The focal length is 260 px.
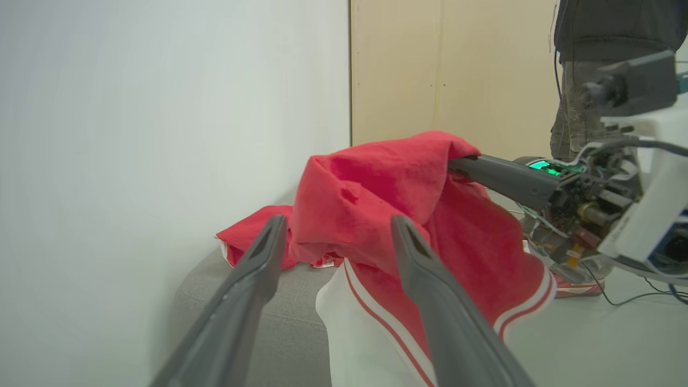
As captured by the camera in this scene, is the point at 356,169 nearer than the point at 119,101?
Yes

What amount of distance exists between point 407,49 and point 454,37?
0.289 m

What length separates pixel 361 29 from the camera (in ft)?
5.488

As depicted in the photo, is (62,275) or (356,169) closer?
(356,169)

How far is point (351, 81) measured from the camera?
175.3 cm

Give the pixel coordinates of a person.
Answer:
(586,76)

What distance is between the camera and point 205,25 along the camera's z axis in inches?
23.97

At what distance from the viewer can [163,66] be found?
516 millimetres

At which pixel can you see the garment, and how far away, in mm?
(387, 188), 152 mm

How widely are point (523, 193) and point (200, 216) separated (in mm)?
682

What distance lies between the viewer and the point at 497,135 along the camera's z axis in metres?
1.715

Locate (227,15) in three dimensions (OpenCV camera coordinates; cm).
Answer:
(-30.9, -45.3, 67.5)

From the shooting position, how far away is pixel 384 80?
1.739m

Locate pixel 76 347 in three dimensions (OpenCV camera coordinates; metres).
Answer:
(-0.440, 0.264, 0.399)

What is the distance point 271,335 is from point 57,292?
1.090 feet

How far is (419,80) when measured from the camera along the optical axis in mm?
1719

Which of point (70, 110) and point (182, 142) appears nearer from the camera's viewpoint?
point (70, 110)

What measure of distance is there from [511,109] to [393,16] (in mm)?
957

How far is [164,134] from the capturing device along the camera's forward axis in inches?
21.08
